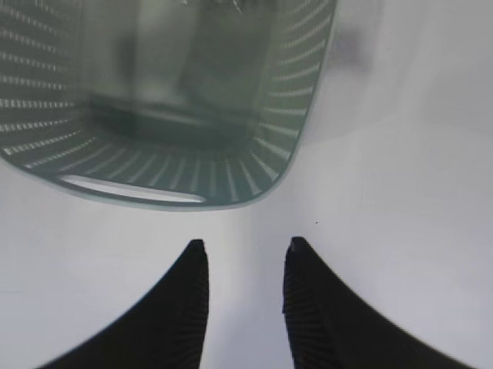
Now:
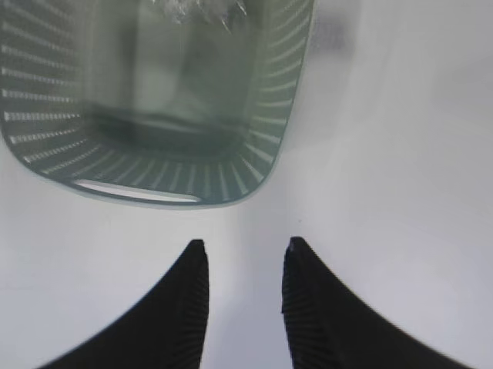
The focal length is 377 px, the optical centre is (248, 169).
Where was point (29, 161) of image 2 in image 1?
[10, 153]
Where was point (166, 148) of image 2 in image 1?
[169, 142]
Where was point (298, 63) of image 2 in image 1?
[320, 46]
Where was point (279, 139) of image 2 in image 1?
[297, 132]
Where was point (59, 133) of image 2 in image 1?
[49, 123]
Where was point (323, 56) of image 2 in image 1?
[344, 43]
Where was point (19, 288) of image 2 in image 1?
[6, 293]
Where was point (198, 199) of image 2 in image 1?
[202, 199]
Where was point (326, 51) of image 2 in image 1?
[347, 37]
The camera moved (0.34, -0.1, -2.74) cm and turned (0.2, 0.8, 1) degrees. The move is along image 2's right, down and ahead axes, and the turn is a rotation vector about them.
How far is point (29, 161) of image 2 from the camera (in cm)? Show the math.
Match in image 1: (10, 153)
Lens distortion: small
Corrected for the turn = (10, 153) rotated by (-0.2, -0.8, -1) degrees = (2, 158)
Parallax in x = 2 - 29 = -27 px
Pixels from centre = 2 - 248 = -246 px
Depth = (focal length * move right - pixels from centre * move ahead) / parallax = (377 * 0.34 - (-246) * (-2.74)) / (-27) = (128.18 - 674.04) / (-27) = -545.86 / (-27) = 20.2 cm
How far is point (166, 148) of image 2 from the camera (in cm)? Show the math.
Match in image 1: (169, 142)
Lens distortion: small
Corrected for the turn = (169, 142) rotated by (-0.2, -0.8, -1) degrees = (163, 145)
Parallax in x = 163 - 166 = -3 px, too small to triangulate
Estimated depth ≈ 28.9 cm
